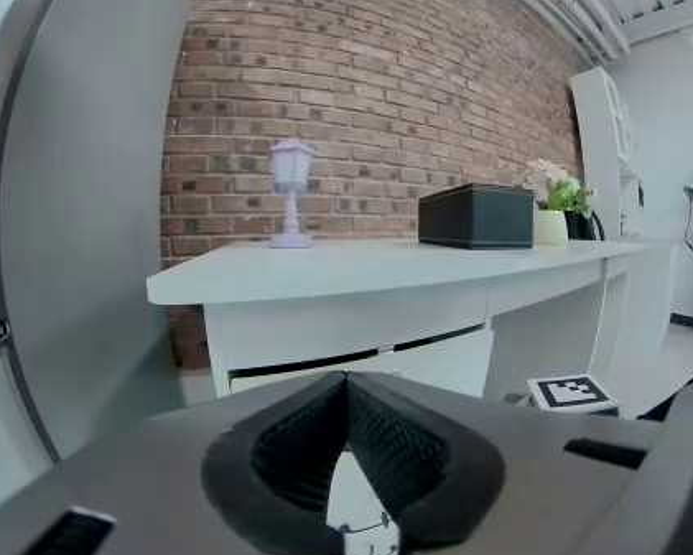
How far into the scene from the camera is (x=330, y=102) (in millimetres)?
697

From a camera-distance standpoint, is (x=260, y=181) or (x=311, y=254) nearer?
(x=311, y=254)

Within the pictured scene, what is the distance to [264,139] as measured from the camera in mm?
657

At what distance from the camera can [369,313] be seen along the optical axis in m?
0.234

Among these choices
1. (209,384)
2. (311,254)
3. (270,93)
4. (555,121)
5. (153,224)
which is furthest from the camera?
(555,121)

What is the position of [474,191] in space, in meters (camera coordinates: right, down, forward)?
(0.184, -0.119, 0.319)

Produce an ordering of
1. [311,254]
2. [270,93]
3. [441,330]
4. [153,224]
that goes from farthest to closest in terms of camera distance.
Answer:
[270,93]
[153,224]
[311,254]
[441,330]

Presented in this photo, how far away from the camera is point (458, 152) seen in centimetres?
90.1

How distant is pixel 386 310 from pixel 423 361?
0.073 metres

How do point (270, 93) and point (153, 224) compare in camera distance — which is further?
point (270, 93)

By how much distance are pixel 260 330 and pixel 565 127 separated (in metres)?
2.139

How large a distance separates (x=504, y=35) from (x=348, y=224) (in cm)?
153.1

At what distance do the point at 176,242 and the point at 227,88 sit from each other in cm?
49.2

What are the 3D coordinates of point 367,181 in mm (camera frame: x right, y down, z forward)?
(72, -318, 792)

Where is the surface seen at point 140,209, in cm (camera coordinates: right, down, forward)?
(-44.4, -13.4, 43.7)

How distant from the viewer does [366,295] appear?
0.228m

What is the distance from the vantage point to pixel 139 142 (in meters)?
0.386

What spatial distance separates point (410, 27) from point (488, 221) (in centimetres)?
104.2

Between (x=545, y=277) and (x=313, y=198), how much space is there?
0.634m

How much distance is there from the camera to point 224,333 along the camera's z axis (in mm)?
192

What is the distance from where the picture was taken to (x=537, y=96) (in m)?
1.055

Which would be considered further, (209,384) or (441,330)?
(209,384)

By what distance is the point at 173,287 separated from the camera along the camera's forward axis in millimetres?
127
